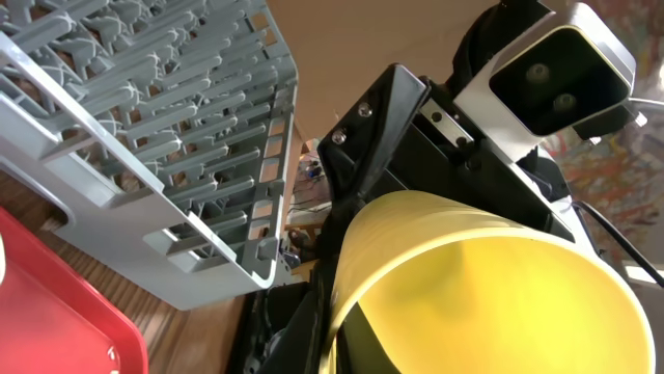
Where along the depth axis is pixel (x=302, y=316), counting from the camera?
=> 7.5 cm
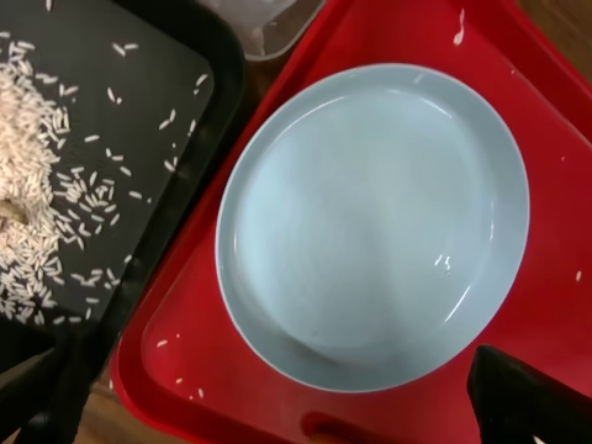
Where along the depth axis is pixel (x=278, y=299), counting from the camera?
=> 23.4 cm
